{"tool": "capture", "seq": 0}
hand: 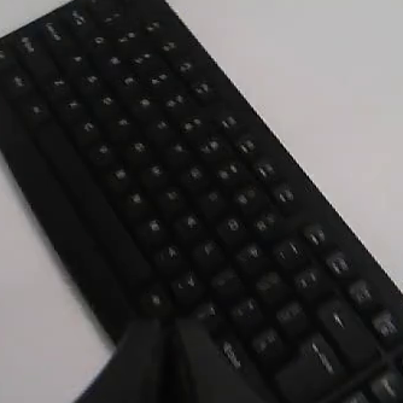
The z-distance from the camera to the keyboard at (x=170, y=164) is 350mm.
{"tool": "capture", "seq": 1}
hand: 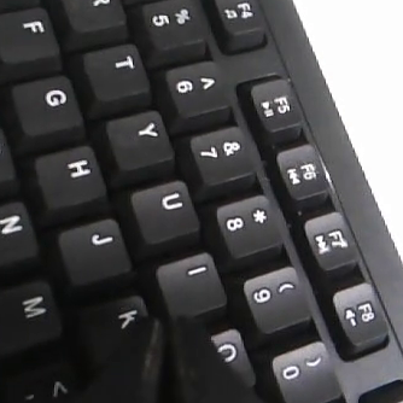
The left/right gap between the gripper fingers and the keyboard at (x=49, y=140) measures 27mm left.
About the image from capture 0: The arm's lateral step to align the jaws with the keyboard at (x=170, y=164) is 8mm right.
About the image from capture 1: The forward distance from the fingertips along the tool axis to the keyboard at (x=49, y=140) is 40mm.
